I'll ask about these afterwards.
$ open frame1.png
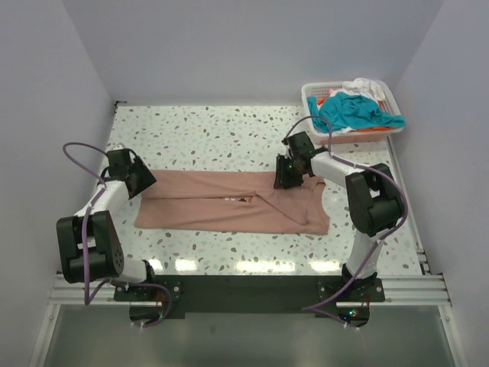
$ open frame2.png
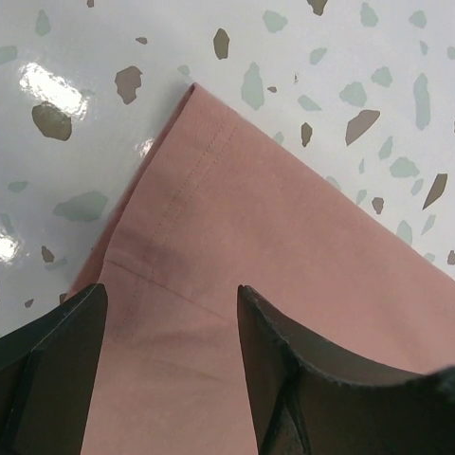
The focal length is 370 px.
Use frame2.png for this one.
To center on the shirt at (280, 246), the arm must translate right.
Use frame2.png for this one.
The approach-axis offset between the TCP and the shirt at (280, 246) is five centimetres.
